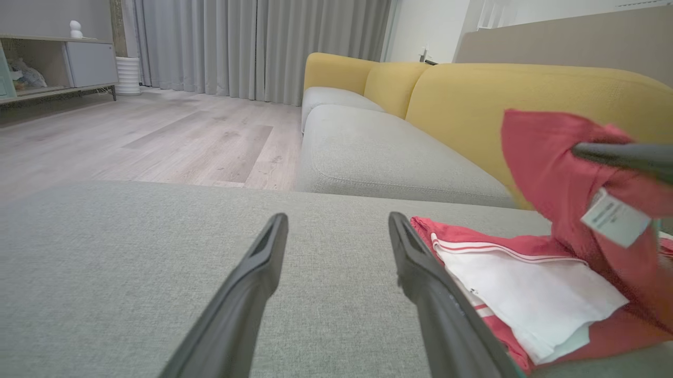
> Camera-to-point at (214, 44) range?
312.0 cm
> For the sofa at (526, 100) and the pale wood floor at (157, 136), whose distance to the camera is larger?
the pale wood floor
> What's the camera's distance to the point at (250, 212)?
31.7 cm
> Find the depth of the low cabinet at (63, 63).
174.3 cm
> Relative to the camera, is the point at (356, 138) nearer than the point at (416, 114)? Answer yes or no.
yes
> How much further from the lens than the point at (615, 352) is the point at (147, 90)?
283.2 cm
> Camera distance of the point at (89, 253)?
21.9 cm
